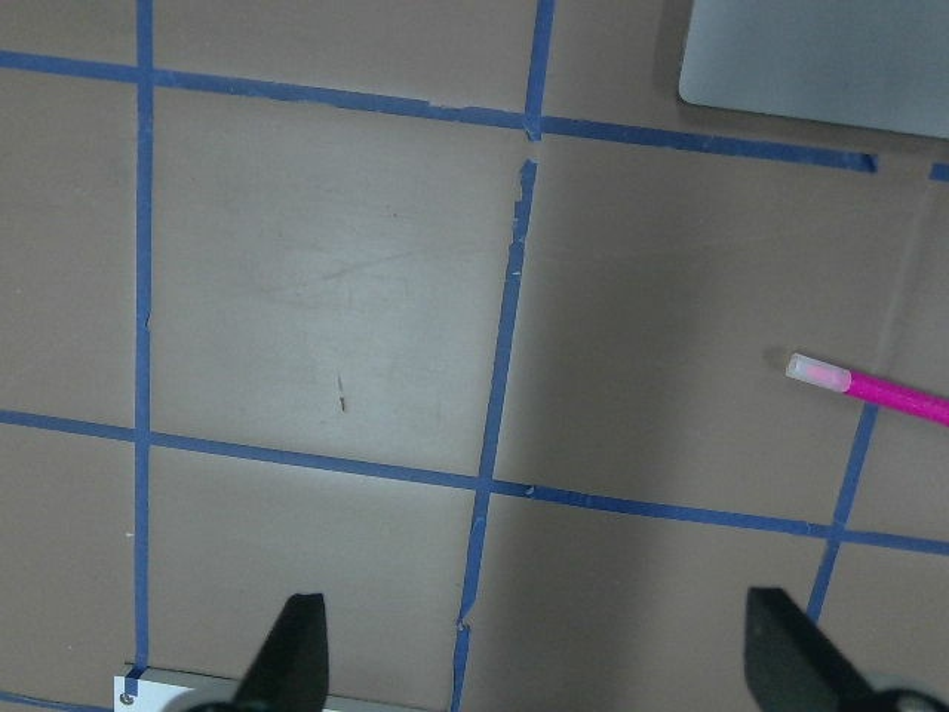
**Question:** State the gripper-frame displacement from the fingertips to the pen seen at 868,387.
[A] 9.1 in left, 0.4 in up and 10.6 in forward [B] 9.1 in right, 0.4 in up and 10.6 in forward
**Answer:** [B]

